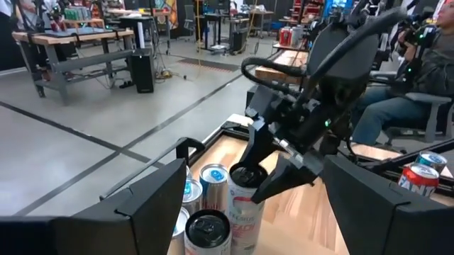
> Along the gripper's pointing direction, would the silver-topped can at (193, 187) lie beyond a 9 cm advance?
Yes
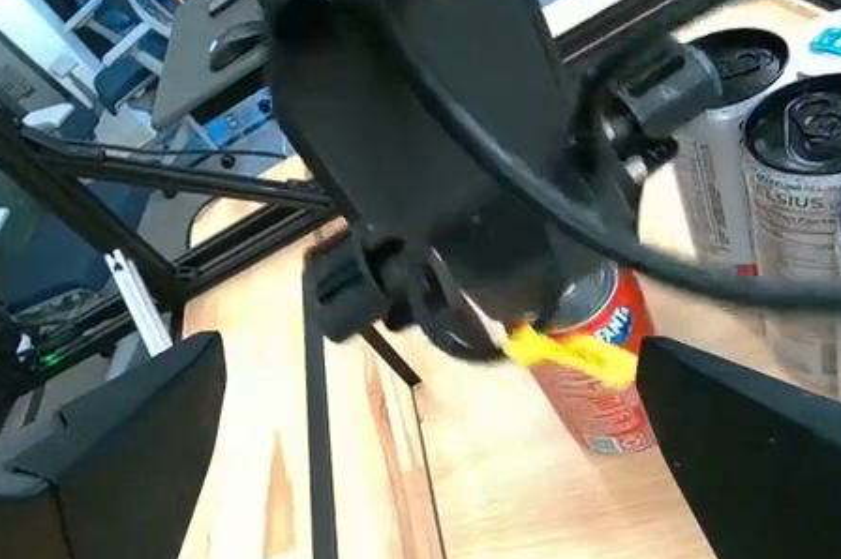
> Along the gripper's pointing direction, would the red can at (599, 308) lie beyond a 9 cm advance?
Yes
